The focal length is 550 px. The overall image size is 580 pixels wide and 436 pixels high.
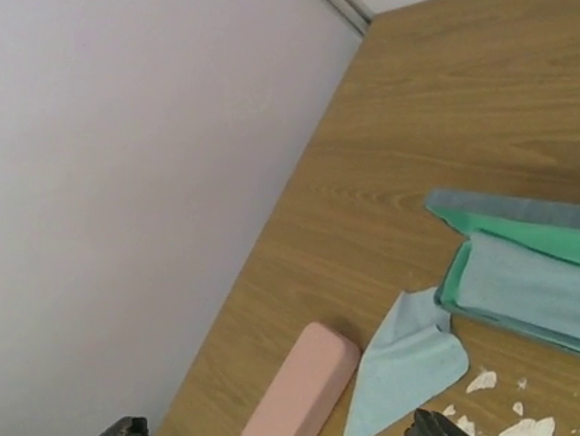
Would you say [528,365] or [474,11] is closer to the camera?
[528,365]

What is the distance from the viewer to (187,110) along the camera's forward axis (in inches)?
29.49

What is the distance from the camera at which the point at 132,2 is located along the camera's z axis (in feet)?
2.280

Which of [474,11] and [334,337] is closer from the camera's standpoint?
[334,337]

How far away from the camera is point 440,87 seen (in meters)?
0.638

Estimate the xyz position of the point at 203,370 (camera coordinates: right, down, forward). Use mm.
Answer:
(-115, 204, 719)

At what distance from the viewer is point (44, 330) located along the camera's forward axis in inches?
27.30

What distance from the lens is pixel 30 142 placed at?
0.656m

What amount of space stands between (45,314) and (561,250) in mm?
600

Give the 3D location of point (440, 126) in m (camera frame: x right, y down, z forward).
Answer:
(0.163, -0.098, 0.606)

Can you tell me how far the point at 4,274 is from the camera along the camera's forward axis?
66.1 centimetres

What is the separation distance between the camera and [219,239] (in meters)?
0.797

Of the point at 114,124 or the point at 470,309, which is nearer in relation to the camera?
the point at 470,309

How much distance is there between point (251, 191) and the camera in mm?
813

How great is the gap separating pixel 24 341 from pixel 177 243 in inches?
9.24

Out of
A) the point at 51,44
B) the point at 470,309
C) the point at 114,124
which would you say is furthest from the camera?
the point at 114,124

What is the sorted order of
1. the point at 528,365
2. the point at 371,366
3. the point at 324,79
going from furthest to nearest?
the point at 324,79 > the point at 371,366 > the point at 528,365

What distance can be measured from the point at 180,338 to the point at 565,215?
580 millimetres

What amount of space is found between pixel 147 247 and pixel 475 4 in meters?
0.512

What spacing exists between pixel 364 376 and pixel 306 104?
466 mm

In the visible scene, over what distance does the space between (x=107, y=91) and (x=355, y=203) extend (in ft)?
1.117

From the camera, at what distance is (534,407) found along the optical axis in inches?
15.13

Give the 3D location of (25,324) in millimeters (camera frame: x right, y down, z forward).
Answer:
(-337, 136, 681)
